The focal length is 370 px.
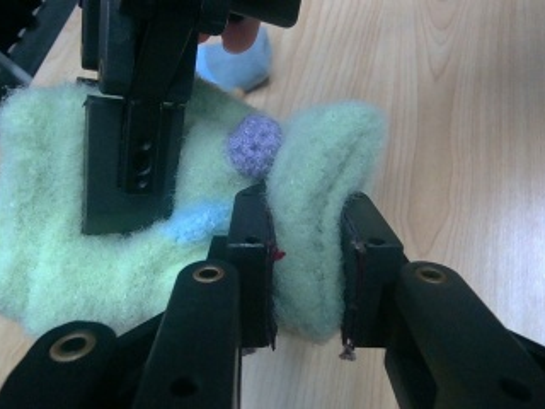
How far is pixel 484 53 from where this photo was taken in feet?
0.83

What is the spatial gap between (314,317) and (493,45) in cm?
25.9

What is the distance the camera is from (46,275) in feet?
0.31

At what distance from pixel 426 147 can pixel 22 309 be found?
0.745 ft

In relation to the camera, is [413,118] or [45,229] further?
[413,118]

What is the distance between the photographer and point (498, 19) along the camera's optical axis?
0.859 feet

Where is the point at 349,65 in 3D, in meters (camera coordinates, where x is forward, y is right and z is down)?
(0.290, 0.060, -0.108)

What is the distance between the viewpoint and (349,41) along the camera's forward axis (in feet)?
0.99

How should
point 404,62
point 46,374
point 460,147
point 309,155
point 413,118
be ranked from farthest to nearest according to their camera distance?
point 404,62
point 413,118
point 460,147
point 309,155
point 46,374

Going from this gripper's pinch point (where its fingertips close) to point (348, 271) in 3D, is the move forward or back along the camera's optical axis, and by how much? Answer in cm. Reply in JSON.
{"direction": "back", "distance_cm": 3.1}

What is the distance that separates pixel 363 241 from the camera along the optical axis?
7.6 centimetres

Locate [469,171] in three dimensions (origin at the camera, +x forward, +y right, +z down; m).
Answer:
(0.222, 0.117, -0.020)

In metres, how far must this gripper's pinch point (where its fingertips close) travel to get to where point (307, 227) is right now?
0.03

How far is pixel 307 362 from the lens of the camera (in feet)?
0.68

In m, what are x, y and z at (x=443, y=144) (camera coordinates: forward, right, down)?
(0.235, 0.108, -0.038)

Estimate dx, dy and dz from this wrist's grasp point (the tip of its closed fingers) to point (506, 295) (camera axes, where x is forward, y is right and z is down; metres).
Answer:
(0.074, 0.111, 0.038)

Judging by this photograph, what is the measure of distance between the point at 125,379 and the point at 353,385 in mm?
164

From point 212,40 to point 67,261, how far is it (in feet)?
1.02

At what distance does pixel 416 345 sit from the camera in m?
0.07

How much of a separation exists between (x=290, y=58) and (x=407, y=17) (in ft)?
0.32

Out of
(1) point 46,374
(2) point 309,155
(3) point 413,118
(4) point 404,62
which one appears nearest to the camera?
(1) point 46,374

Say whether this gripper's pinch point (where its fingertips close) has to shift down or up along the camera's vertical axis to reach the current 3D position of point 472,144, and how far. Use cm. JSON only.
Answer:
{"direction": "up", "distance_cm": 4.5}

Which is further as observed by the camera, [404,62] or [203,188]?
[404,62]

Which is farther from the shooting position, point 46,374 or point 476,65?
point 476,65

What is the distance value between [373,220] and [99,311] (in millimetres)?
69

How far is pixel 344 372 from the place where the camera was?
7.80 inches

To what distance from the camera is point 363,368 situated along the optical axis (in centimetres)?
19.6
